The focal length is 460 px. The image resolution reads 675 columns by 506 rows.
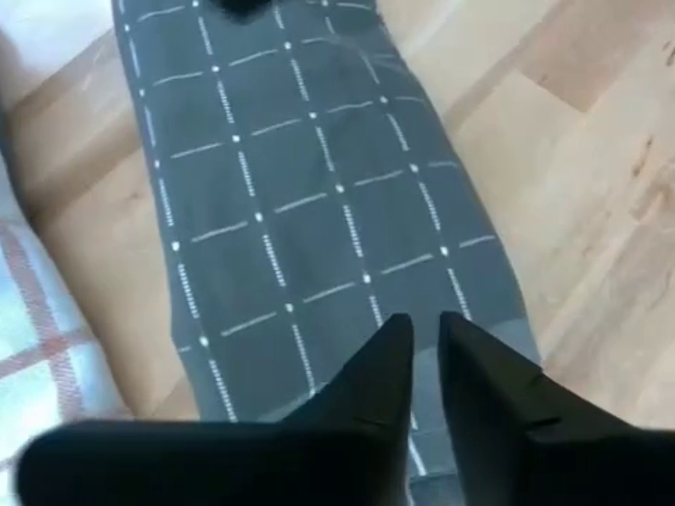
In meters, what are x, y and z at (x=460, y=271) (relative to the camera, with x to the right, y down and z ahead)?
(0.049, 0.007, 0.177)

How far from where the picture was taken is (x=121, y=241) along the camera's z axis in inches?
8.54

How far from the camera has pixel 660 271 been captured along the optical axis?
0.199 metres

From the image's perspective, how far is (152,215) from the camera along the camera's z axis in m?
0.221

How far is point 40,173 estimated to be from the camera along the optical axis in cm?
23.0

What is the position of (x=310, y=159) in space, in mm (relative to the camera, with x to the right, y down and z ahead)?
(-11, -38, 188)

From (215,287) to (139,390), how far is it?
2.42 inches

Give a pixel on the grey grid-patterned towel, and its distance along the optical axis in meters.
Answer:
[324,241], 0.178 meters

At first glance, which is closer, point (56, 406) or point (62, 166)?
point (56, 406)

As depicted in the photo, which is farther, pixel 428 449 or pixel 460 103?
pixel 460 103

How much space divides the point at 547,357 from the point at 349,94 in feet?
0.470

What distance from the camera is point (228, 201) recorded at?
18.3 centimetres

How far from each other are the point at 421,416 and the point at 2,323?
5.89 inches

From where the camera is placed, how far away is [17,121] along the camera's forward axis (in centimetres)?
24.1

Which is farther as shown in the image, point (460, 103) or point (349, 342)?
point (460, 103)

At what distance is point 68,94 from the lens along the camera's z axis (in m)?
0.245

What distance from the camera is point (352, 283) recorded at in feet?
0.570

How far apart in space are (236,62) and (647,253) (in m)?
0.207
